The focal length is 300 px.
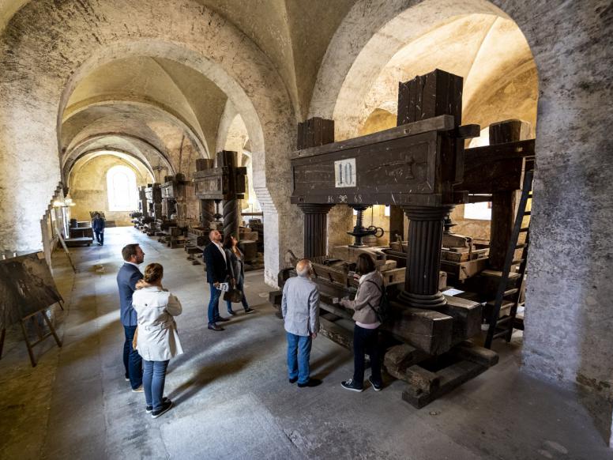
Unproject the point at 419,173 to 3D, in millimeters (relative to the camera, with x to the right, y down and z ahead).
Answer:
(1178, -595, 3240)

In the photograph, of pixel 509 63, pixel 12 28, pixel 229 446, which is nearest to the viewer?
pixel 229 446

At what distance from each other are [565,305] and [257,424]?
348cm

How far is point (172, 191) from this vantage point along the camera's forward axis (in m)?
14.2

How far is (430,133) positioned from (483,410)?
9.20 ft

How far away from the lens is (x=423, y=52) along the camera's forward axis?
810cm

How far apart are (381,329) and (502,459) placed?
1553 mm

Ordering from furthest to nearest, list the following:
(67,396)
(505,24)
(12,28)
(505,24) → (12,28) → (67,396)

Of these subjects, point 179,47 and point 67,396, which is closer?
point 67,396

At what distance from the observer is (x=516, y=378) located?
368cm

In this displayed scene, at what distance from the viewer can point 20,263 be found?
412cm

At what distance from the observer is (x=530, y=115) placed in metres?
10.7

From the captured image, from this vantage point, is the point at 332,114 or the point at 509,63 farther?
the point at 509,63

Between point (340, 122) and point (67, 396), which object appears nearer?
point (67, 396)

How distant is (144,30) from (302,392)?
6.25 metres

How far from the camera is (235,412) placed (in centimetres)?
298

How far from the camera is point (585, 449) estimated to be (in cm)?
264

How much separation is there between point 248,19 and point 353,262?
17.2 feet

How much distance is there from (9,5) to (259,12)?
3862mm

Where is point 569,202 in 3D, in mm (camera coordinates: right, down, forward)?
(2773, -289, 3325)

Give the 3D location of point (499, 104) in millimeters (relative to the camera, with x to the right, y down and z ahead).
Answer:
(6781, -4414, 10965)

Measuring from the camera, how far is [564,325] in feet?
11.3

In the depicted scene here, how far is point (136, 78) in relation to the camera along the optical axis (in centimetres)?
946
